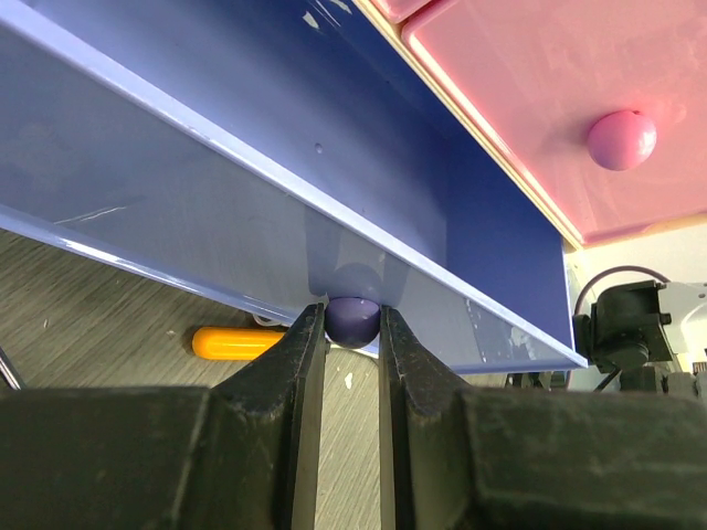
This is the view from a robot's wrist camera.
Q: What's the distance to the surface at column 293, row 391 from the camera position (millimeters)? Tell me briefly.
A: 78mm.
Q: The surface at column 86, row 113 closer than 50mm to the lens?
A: Nope
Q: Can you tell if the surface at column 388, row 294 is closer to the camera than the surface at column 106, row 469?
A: Nope
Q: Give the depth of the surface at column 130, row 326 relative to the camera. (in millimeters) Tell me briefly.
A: Estimated at 205mm.
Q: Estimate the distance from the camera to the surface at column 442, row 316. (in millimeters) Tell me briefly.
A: Roughly 136mm.
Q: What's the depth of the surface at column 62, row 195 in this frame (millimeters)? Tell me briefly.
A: Estimated at 88mm.
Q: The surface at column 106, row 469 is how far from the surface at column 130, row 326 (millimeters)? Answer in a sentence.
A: They're about 195mm apart.
